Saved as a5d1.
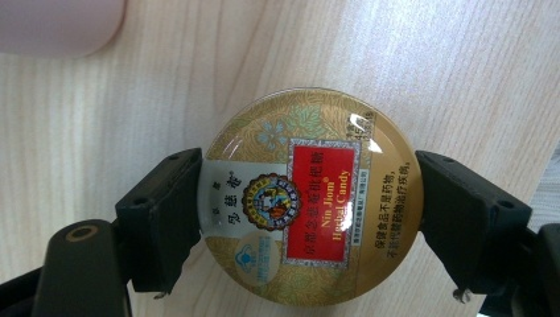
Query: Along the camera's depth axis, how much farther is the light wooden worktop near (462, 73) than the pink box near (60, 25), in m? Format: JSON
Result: {"answer_m": 0.022}
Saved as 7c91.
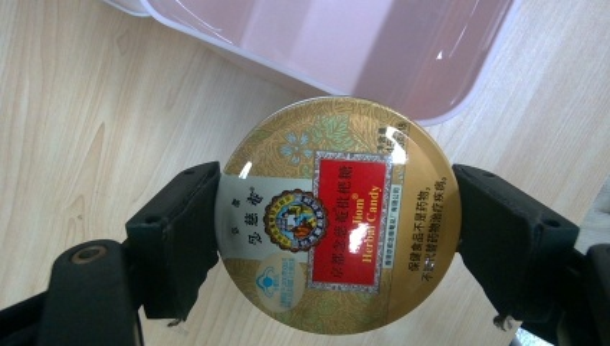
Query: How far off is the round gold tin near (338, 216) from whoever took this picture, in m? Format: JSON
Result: {"answer_m": 0.086}
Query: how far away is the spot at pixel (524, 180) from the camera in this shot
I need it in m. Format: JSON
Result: {"answer_m": 0.247}
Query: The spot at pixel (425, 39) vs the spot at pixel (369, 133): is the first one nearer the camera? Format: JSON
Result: {"answer": false}
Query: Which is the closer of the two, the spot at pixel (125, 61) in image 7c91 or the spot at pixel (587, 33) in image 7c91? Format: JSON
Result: {"answer": "spot at pixel (587, 33) in image 7c91"}
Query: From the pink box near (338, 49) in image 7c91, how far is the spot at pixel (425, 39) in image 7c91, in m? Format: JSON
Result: {"answer_m": 0.067}
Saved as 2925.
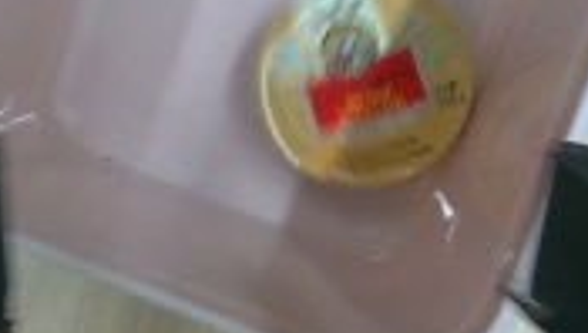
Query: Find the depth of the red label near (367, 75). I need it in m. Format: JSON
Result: {"answer_m": 0.256}
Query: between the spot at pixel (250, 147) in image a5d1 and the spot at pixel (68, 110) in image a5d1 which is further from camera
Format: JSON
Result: {"answer": "spot at pixel (68, 110) in image a5d1"}
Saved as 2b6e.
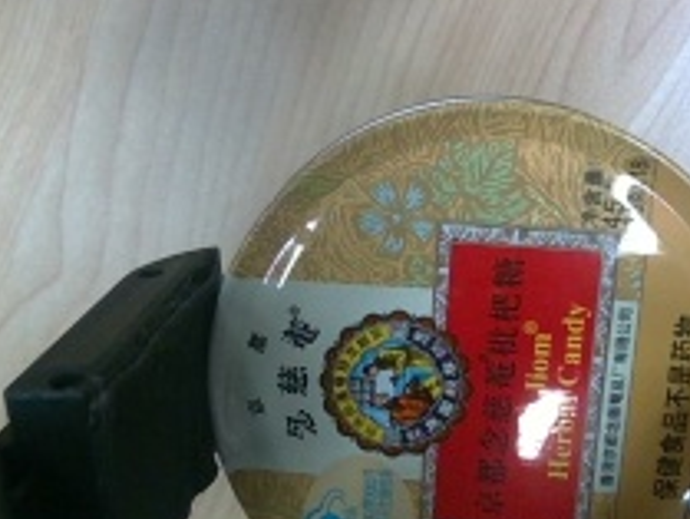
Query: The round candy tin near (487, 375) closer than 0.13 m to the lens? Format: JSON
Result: {"answer": true}
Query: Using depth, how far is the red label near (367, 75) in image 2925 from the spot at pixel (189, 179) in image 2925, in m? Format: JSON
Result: {"answer_m": 0.076}
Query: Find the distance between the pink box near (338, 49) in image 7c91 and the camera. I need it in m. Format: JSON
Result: {"answer_m": 0.248}
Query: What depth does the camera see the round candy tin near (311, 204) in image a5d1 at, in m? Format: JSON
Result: {"answer_m": 0.085}
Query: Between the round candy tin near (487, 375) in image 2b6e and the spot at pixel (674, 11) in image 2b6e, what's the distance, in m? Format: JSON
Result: {"answer_m": 0.139}
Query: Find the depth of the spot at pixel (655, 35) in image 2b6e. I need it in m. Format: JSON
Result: {"answer_m": 0.179}
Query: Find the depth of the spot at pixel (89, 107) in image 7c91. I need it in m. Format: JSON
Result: {"answer_m": 0.281}
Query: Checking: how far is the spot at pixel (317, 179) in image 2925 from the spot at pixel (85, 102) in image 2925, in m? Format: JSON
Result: {"answer_m": 0.092}
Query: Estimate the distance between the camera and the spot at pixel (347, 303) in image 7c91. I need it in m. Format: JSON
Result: {"answer_m": 0.090}
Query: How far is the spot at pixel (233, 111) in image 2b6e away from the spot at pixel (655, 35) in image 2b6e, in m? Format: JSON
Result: {"answer_m": 0.114}
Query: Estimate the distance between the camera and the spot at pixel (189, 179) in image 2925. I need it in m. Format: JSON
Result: {"answer_m": 0.273}
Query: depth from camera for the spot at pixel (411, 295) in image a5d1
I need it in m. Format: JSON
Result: {"answer_m": 0.122}
